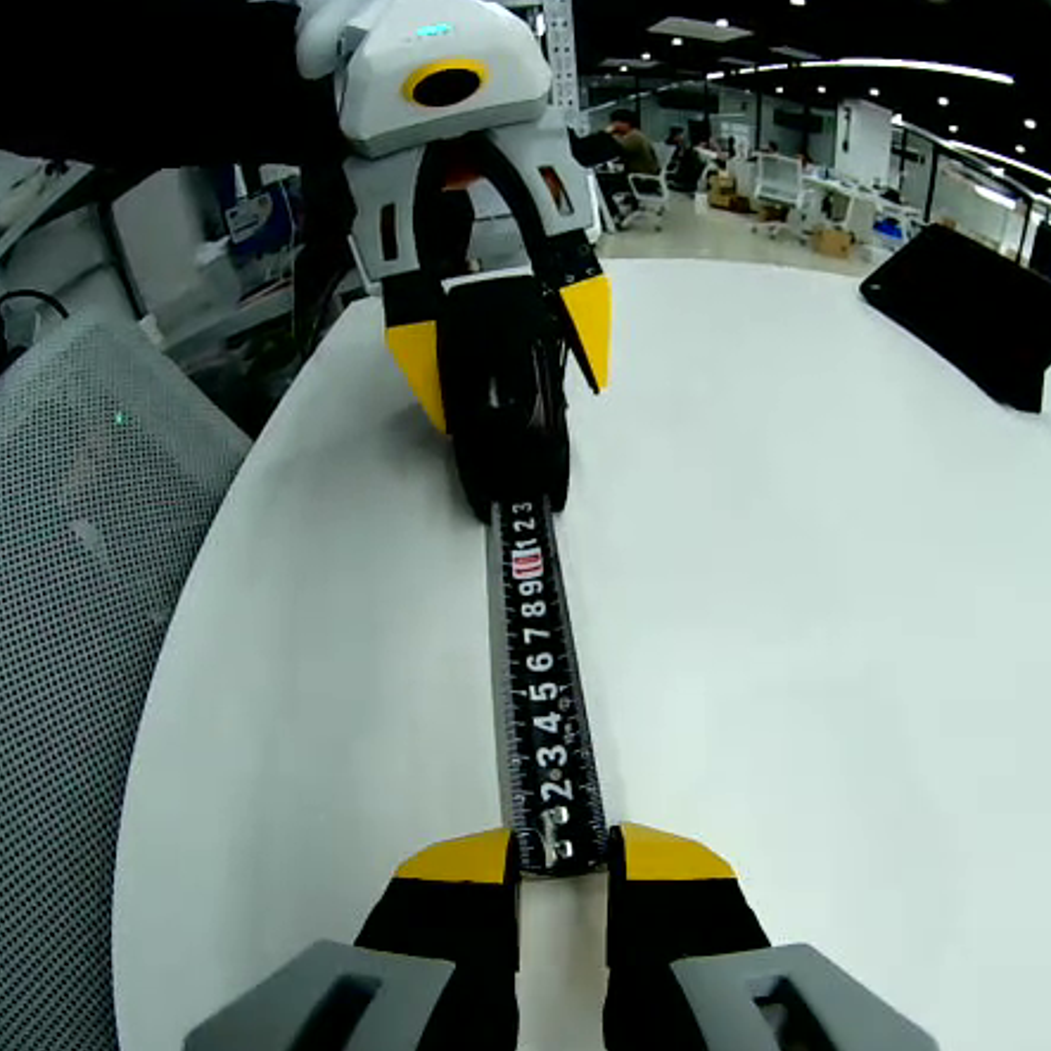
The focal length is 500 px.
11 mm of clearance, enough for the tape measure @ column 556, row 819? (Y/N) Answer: N.
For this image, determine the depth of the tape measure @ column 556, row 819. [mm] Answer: I'd say 119 mm.
